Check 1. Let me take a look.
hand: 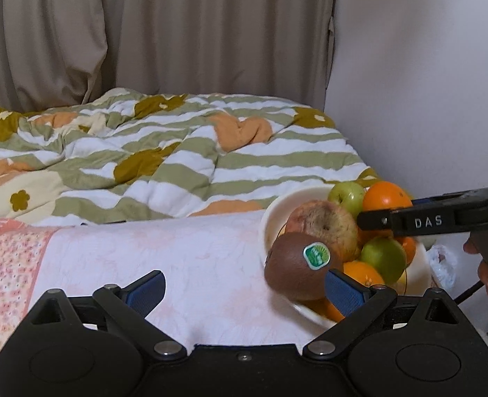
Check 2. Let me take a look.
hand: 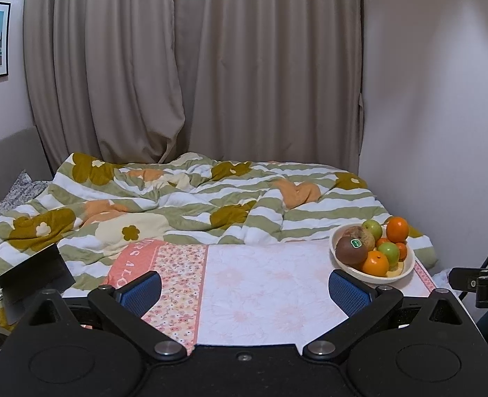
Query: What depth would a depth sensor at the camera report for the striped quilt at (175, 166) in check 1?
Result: approx. 62.4 cm
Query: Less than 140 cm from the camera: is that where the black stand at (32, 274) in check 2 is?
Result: yes
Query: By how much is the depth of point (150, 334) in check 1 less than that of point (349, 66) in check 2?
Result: 131.4 cm
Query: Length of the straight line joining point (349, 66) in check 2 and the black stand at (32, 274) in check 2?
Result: approx. 188.8 cm
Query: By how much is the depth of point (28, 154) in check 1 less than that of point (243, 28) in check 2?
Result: 61.3 cm
